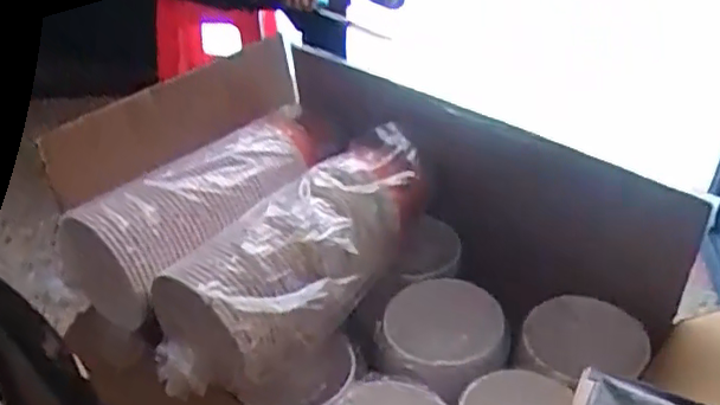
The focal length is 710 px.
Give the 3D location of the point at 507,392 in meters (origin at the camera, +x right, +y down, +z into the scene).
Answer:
(0.185, 0.239, 0.889)

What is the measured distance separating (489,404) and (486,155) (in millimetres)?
339

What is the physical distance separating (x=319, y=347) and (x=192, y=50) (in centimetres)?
135.5

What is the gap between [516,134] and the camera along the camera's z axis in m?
0.943

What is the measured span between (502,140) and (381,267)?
238 mm

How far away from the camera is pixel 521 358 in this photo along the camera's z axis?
93.6cm

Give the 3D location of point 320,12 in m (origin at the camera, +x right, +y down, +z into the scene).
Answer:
(-0.084, -0.404, 1.507)

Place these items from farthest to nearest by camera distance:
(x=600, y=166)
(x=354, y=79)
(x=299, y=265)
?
(x=354, y=79)
(x=600, y=166)
(x=299, y=265)

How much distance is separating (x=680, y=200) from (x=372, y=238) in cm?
40.1

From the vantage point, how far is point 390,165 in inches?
36.45

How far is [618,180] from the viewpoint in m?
0.938

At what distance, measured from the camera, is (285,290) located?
0.804 meters

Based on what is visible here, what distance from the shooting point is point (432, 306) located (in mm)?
994

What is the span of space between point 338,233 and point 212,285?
168mm

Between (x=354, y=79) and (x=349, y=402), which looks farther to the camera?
(x=354, y=79)

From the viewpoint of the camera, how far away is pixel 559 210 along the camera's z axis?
1.041m

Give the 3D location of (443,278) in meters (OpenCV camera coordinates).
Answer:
(0.121, 0.110, 1.023)

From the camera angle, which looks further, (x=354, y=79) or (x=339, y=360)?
(x=354, y=79)

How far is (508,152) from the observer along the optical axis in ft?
3.213

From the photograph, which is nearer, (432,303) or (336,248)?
(336,248)

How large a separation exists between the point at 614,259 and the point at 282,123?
53.6cm

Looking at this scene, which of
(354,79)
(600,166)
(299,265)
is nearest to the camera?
(299,265)

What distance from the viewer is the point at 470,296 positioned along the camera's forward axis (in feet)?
3.331
